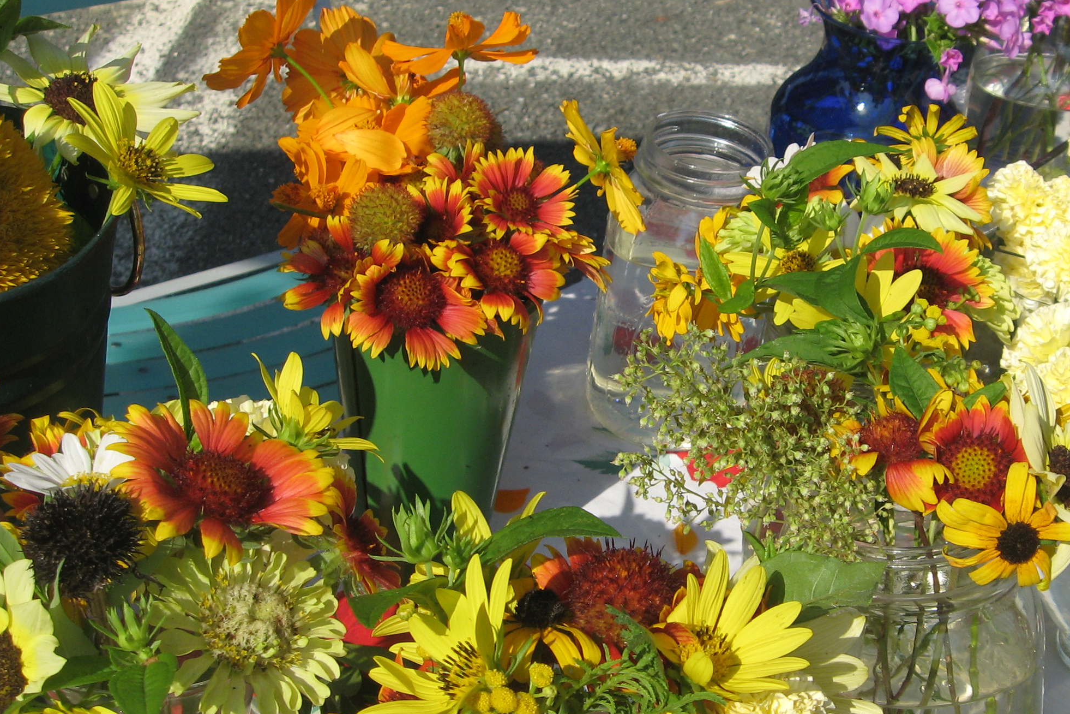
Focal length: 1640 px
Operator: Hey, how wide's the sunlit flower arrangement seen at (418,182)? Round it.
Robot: 19 cm
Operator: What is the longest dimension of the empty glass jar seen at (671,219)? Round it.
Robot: 17 cm
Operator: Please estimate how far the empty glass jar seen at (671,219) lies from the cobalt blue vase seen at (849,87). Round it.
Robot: 16 cm
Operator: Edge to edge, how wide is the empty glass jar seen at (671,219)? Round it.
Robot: 10 cm
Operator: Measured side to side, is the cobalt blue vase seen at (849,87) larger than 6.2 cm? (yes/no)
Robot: yes
